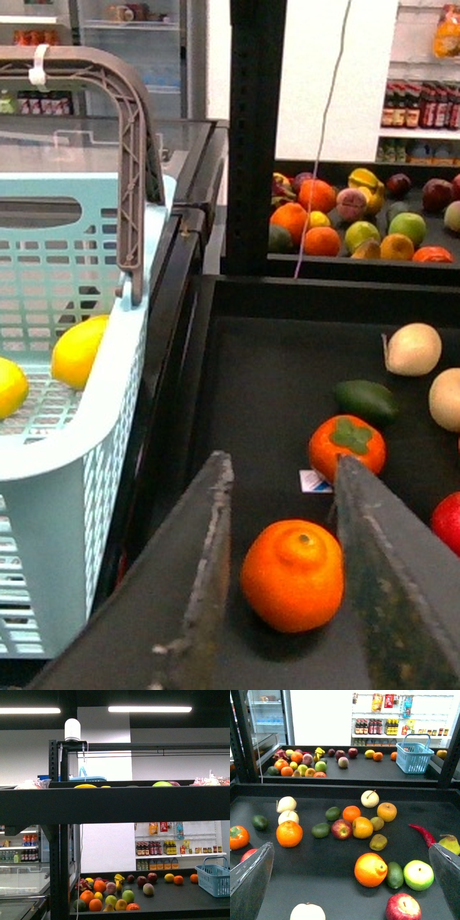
Depth of the surface at x=402, y=888 from the viewer? Round it.

Maybe 22 inches.

Quick one: depth of the nub @ x=382, y=868? Round it.

Roughly 21 inches.

What's the camera depth reading for the persimmon @ x=235, y=837? Round it.

It's 25 inches away.

Along the viewing direction, how far away is the small blue basket @ x=414, y=757? Round it.

The depth is 53 inches.

When you look at this picture and think about how far things are from the camera, which would you say is nearer, the pear @ x=449, y=844 or the surface at x=335, y=763?

The pear @ x=449, y=844.

Please tell me the depth of the red chilli @ x=427, y=835 as seen from the camera. Round it.

The red chilli @ x=427, y=835 sits about 29 inches away.

How far back from the lens is the surface at x=426, y=826? Round it.

33 inches, roughly.

